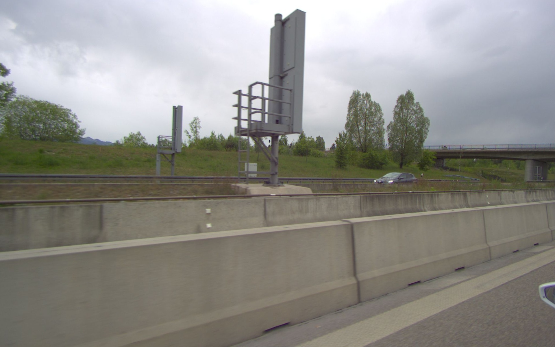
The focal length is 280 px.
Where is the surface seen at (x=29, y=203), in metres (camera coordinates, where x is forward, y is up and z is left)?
(4.92, -0.47, 4.33)

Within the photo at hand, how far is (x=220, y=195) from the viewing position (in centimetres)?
716

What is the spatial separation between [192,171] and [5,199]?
2152 centimetres

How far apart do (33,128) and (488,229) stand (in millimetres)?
37667

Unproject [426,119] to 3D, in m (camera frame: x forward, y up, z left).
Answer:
(53.06, 10.02, -27.31)

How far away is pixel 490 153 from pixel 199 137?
242 ft

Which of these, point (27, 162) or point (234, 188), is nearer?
point (234, 188)

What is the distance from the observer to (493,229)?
5.48m

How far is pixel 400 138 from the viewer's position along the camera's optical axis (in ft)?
171

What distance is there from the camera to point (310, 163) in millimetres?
42696

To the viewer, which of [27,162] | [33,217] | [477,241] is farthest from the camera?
[27,162]

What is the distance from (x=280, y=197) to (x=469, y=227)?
4106mm

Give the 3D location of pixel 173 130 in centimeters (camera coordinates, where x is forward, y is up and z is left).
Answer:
(2067, 316, 773)

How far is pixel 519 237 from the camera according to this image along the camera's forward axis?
607cm

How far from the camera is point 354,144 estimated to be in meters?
52.1

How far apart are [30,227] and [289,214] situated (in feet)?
17.1

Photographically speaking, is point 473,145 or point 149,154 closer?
point 149,154

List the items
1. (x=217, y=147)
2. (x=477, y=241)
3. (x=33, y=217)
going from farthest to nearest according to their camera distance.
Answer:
1. (x=217, y=147)
2. (x=477, y=241)
3. (x=33, y=217)

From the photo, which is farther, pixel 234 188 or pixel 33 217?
pixel 234 188

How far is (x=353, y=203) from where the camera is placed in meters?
8.83

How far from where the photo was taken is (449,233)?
15.1 ft

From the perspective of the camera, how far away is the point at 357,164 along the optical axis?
48252 mm

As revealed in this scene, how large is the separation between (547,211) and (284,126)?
279 inches
